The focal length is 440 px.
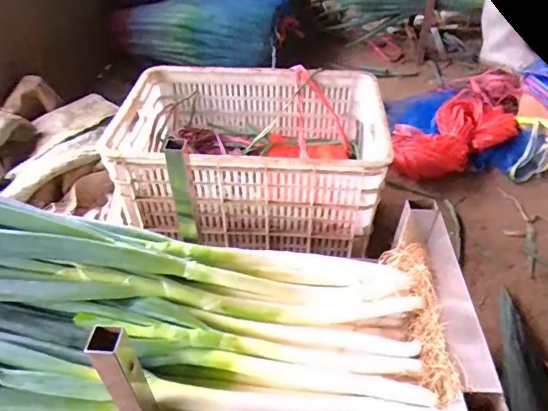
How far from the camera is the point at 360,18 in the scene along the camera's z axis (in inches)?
68.63

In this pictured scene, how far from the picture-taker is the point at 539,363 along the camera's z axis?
2.700 ft

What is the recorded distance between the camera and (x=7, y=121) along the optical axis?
107.5 cm

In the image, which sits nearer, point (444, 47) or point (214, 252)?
point (214, 252)

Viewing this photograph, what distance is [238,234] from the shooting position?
0.874m

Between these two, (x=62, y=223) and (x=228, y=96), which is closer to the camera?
(x=62, y=223)

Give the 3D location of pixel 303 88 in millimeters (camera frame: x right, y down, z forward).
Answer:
(65, -255, 965)

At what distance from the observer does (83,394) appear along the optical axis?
468 mm

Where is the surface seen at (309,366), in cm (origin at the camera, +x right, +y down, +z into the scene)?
(4.3, 19.4, 53.5)

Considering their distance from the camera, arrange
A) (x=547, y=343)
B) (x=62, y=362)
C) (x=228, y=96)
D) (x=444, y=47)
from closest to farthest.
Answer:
(x=62, y=362)
(x=547, y=343)
(x=228, y=96)
(x=444, y=47)

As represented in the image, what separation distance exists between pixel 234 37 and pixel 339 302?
997mm

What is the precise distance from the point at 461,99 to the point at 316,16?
72.7cm

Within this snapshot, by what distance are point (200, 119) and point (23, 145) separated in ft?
1.628

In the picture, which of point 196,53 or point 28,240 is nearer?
point 28,240

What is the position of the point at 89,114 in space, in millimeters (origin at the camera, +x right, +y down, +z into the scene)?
(-479, -236, 1151)

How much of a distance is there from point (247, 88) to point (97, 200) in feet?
1.440

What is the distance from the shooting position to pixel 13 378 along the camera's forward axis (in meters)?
0.460

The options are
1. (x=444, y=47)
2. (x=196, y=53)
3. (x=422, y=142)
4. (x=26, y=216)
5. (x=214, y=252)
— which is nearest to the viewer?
(x=26, y=216)

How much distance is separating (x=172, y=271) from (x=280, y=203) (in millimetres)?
298

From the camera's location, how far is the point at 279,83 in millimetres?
983

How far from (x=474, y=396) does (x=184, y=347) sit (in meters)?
0.315

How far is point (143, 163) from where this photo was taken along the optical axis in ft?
2.580

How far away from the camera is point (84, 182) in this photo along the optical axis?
1.016 meters
